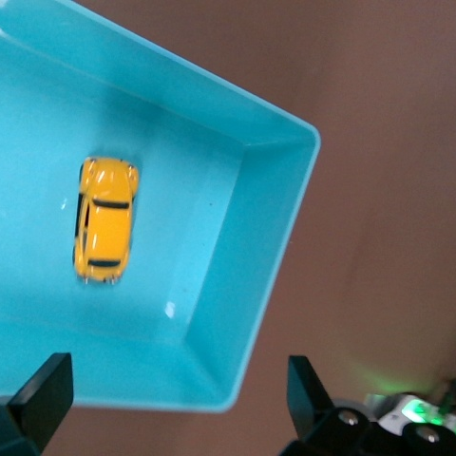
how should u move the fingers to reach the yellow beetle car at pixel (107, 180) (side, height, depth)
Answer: left by 72 millimeters, up by 84 millimeters and forward by 157 millimeters
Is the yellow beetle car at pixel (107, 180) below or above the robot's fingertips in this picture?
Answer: above
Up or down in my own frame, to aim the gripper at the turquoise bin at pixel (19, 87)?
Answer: up
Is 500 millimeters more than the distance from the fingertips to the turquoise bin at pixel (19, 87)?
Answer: yes
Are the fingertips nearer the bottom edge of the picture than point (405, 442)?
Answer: no
